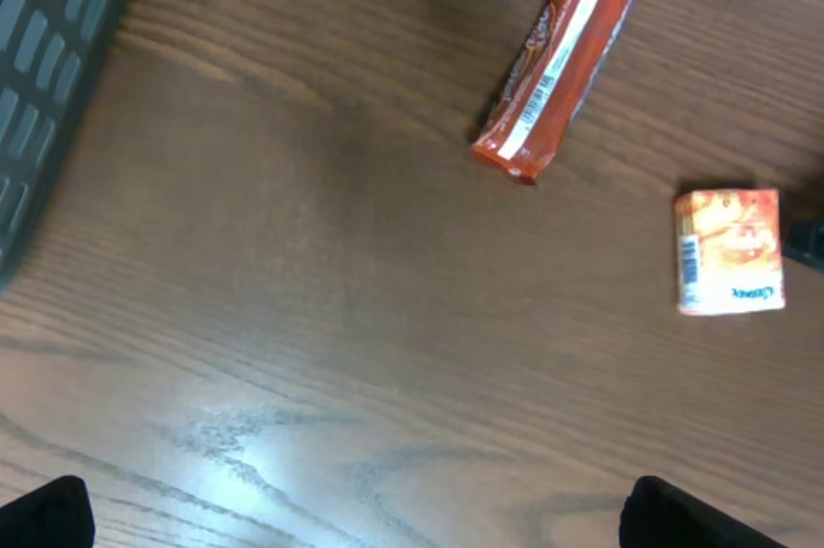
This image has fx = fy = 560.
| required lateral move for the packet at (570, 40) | Right. |
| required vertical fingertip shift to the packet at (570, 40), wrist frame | 7 centimetres up. |
